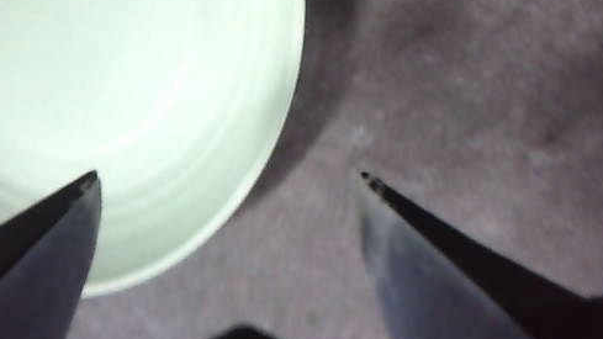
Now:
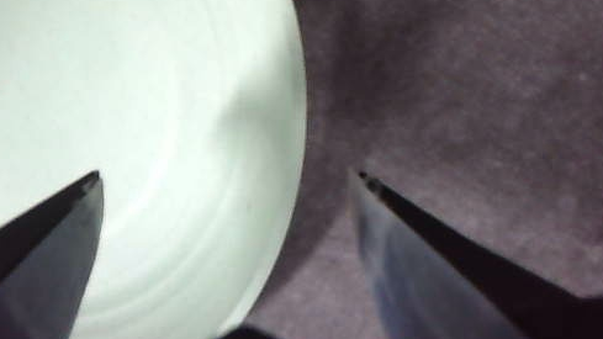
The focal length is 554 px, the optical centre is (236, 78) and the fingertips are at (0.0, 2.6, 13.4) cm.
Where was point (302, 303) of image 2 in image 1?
[292, 199]
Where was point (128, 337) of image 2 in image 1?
[145, 223]
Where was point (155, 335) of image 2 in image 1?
[168, 220]
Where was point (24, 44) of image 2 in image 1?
out of view
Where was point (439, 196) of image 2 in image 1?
[411, 108]
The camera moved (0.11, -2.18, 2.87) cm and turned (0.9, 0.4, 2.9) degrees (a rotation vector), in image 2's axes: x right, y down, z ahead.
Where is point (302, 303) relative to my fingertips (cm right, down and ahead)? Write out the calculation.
Match in image 1: (292, 199)
Lens distortion: small
With the camera's turn undone = (292, 199) rotated by (-0.9, -0.4, -2.9) degrees = (295, 205)
Shift in y = 205 − 303 = -98 px
Pixels from centre = 205 − 78 = 127 px
Depth = (focal length × move down − pixels from centre × move ahead) ÷ shift = (554 × (-2.18) − 127 × 2.87) ÷ (-98) = (-1207.72 − 364.49) ÷ (-98) = -1572.21 ÷ (-98) = 16.0 cm
Right of the camera = (x − centre x) × depth ÷ focal length = (302 − 236) × 16.0 ÷ 554 = 1.9 cm
Down from the camera = (y − centre y) × depth ÷ focal length = (303 − 78) × 16.0 ÷ 554 = 6.5 cm
Offset = (right, down, depth) − fingertips = (1.9, 6.5, 16.0) − (0.0, 2.6, 13.4) = (1.9, 3.9, 2.6) cm
Between the fingers? no
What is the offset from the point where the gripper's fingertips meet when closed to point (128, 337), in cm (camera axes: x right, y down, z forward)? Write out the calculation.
Match in image 1: (145, 223)
Lens distortion: small
With the camera's turn undone = (145, 223) rotated by (-0.9, -0.4, -2.9) degrees = (148, 237)
Shift in y = 237 − 337 = -100 px
Pixels from centre = 237 − 78 = 159 px
Depth = (focal length × move down − pixels from centre × move ahead) ÷ shift = (554 × (-2.18) − 159 × 2.87) ÷ (-100) = (-1207.72 − 456.33) ÷ (-100) = -1664.05 ÷ (-100) = 16.6 cm
Right of the camera = (x − centre x) × depth ÷ focal length = (128 − 236) × 16.6 ÷ 554 = -3.2 cm
Down from the camera = (y − centre y) × depth ÷ focal length = (337 − 78) × 16.6 ÷ 554 = 7.8 cm
Offset = (right, down, depth) − fingertips = (-3.2, 7.8, 16.6) − (0.0, 2.6, 13.4) = (-3.2, 5.2, 3.2) cm
Between the fingers? no
